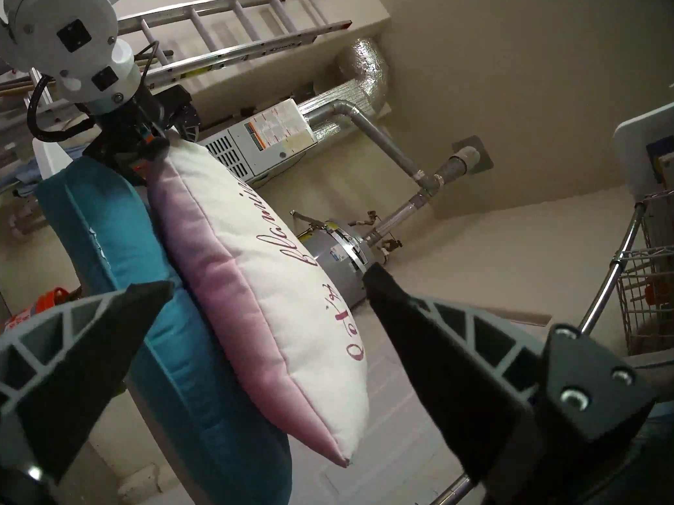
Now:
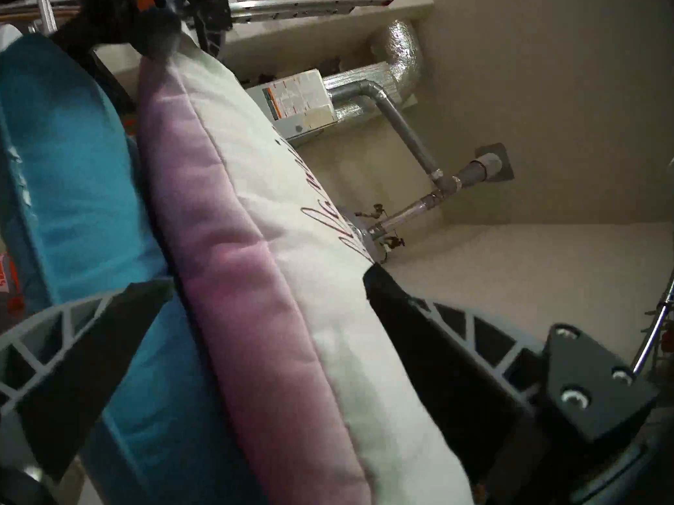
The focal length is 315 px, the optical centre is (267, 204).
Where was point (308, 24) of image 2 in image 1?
[277, 59]
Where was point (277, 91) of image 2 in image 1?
[258, 124]
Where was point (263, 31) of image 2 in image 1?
[238, 72]
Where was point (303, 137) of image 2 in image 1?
[288, 162]
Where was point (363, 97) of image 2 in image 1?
[338, 116]
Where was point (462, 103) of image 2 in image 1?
[433, 105]
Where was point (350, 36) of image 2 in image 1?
[318, 61]
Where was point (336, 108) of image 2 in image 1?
[314, 130]
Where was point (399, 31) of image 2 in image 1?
[363, 49]
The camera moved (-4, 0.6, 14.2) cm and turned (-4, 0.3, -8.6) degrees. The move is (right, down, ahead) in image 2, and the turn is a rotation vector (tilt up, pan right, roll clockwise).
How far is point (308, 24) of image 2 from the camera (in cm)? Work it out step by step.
Same point in image 1: (277, 59)
Lens distortion: too large to triangulate
Estimated depth ≈ 178.2 cm
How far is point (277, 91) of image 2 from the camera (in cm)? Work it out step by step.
Same point in image 1: (258, 124)
Lens distortion: small
With the camera's turn undone = (258, 124) rotated by (4, -0.3, 8.6) degrees = (270, 100)
Parallax in y = 100 - 91 = 9 px, too small to triangulate
Estimated depth ≈ 177.6 cm
